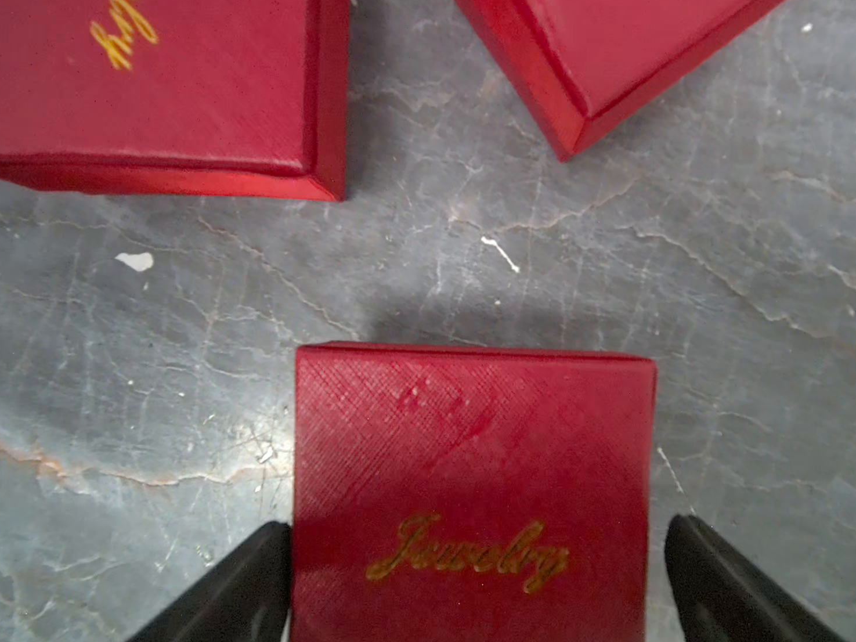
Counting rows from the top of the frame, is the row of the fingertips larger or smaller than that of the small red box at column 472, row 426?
Larger
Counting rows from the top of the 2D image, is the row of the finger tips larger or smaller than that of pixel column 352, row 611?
Smaller
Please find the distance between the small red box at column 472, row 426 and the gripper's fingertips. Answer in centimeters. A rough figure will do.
Around 3 cm
